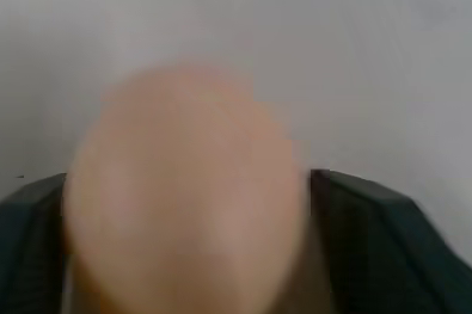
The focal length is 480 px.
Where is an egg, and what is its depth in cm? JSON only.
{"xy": [185, 205], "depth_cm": 7.2}
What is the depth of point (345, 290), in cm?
8.0
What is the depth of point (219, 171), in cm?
7.5
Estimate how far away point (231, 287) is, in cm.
7.2
